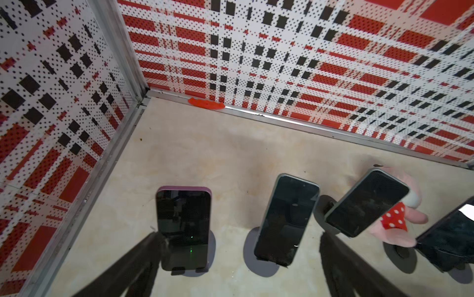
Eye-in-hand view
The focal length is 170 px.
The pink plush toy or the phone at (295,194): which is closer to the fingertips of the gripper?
the phone
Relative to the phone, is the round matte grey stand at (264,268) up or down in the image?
down
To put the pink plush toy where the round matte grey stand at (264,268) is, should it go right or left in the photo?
left
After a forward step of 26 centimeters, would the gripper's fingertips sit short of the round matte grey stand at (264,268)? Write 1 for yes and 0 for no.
0
